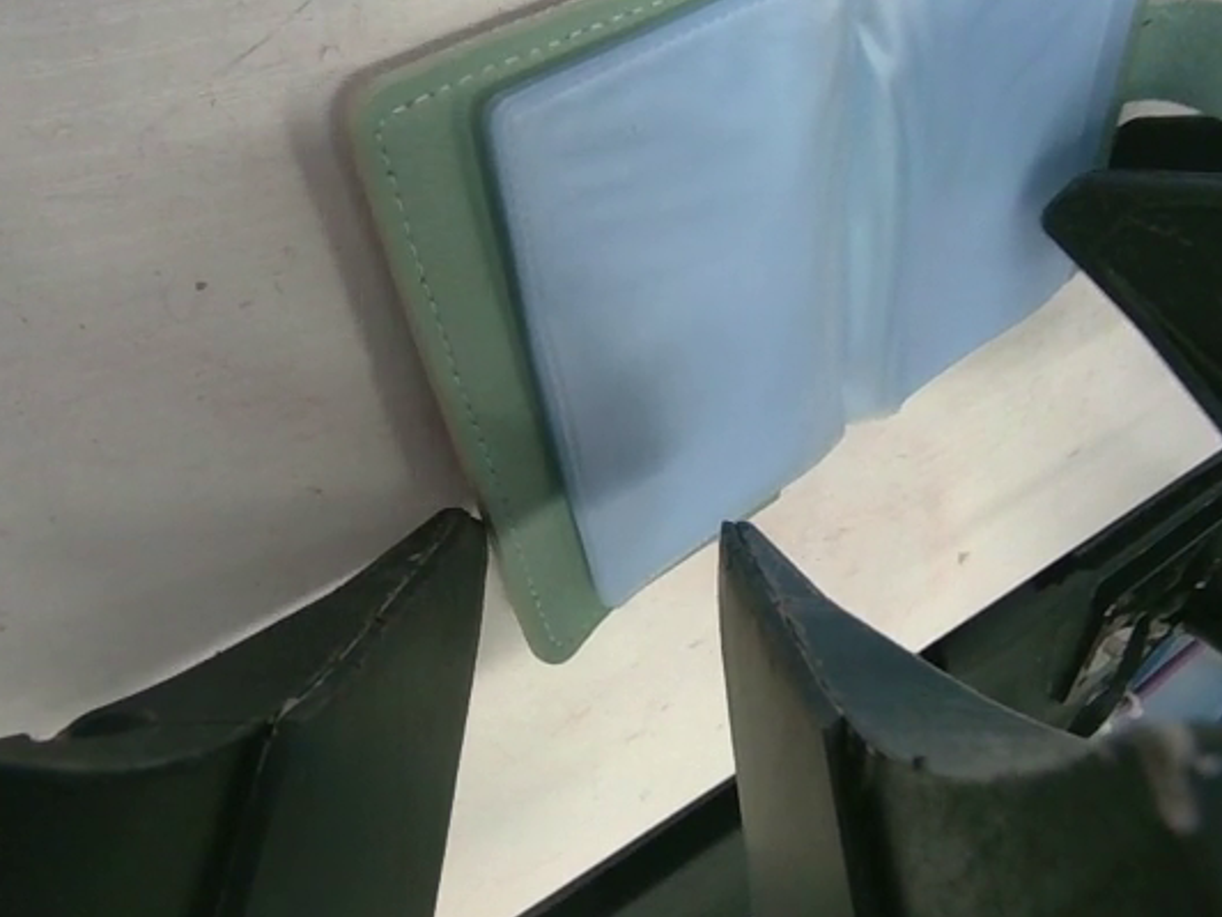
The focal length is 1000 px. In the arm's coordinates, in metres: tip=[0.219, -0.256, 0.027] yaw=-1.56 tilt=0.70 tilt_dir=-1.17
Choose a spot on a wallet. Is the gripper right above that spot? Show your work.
Wallet: at (713, 175)
Going straight down, the gripper lands at: (553, 495)
Gap right in the image ~ 0.029 m
Gap up in the image ~ 0.046 m
Image right, in the arm's axes = (cos(yaw), sin(yaw)) = (cos(-1.56), sin(-1.56)) = (0.011, -1.000)
Image up, in the arm's axes = (-sin(yaw), cos(yaw)) = (1.000, 0.011)
Move = gap right * image right + gap up * image up = 0.029 * (0.011, -1.000) + 0.046 * (1.000, 0.011) = (0.046, -0.028) m
New position = tip + move = (0.219, -0.256) + (0.046, -0.028) = (0.265, -0.284) m
Distance to move = sqrt(0.046**2 + (-0.028)**2) = 0.054 m
Lined up (within 0.02 m)? 0.054 >= 0.02, so no
